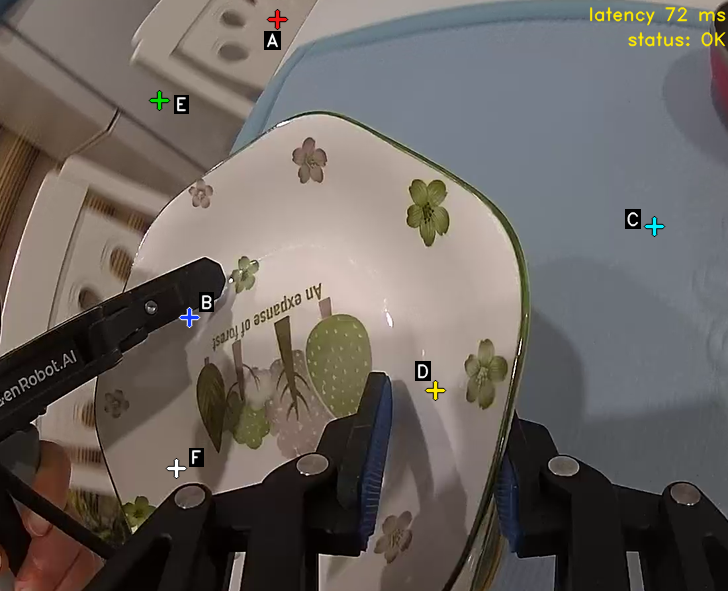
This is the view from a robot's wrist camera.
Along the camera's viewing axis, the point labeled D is 11 centimeters out.
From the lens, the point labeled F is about 15 centimeters away.
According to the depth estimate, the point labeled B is 17 centimeters from the camera.
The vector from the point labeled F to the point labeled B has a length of 7 centimeters.
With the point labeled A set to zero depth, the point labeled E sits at 30 centimeters.
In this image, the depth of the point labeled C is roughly 17 centimeters.
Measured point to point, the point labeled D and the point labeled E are 101 centimeters apart.
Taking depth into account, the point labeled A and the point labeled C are 60 centimeters apart.
